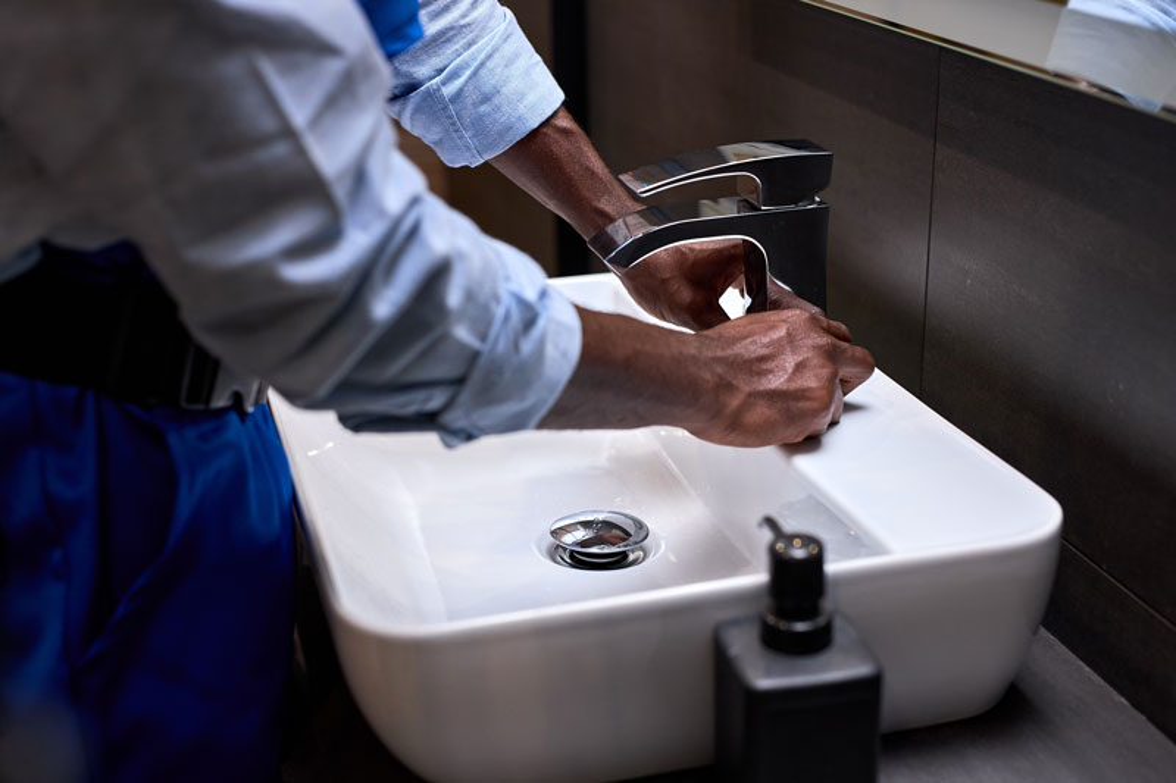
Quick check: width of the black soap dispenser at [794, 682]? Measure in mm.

80 mm

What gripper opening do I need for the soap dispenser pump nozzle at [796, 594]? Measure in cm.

2.7 cm

